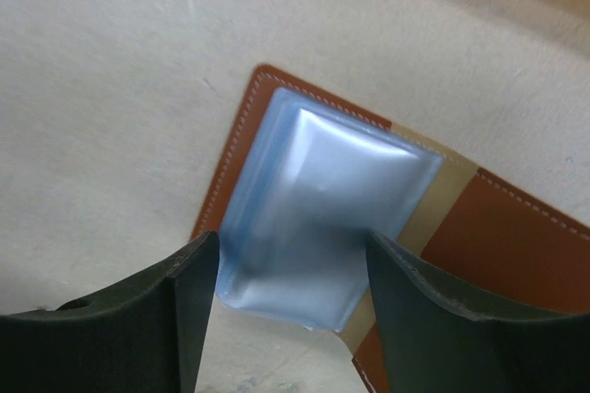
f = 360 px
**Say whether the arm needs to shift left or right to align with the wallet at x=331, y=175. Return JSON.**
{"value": "right"}

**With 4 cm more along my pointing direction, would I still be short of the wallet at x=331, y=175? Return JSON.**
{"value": false}

